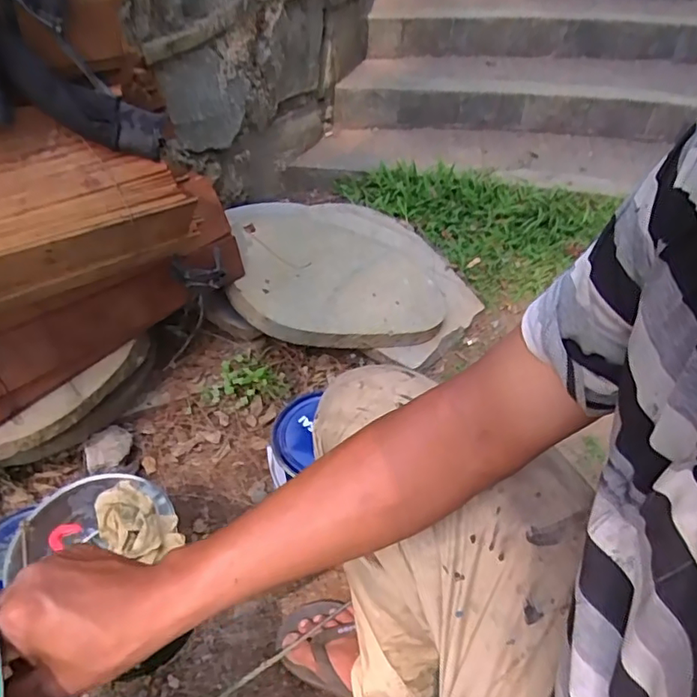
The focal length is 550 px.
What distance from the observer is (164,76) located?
1.158 metres

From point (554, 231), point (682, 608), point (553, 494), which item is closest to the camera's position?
point (682, 608)

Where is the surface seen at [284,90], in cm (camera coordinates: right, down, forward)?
(-18.5, -74.5, 159.2)

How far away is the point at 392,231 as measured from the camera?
1.412 meters

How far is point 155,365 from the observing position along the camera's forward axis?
1062 millimetres

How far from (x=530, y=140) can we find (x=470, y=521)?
5.700 ft

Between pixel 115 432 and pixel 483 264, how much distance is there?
3.223 feet

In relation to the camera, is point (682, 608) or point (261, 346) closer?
point (682, 608)

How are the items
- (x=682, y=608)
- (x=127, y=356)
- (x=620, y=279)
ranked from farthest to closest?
1. (x=127, y=356)
2. (x=620, y=279)
3. (x=682, y=608)

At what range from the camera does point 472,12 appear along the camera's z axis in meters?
2.406

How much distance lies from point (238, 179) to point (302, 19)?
0.609m

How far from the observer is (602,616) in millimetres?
273

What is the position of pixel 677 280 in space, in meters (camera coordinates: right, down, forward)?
(0.154, -0.032, 0.258)

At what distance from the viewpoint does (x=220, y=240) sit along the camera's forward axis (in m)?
1.043

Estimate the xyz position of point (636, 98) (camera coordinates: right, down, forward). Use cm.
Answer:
(103.8, -90.0, 198.6)

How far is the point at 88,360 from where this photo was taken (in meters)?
0.872

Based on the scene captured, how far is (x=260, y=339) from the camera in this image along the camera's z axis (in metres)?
1.117

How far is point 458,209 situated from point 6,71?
1146 mm

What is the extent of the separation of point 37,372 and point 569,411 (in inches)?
29.93

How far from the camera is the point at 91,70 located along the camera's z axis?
0.800 meters

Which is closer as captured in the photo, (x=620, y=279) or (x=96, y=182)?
(x=620, y=279)

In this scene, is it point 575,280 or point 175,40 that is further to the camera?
point 175,40

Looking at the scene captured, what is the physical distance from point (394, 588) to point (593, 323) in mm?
312
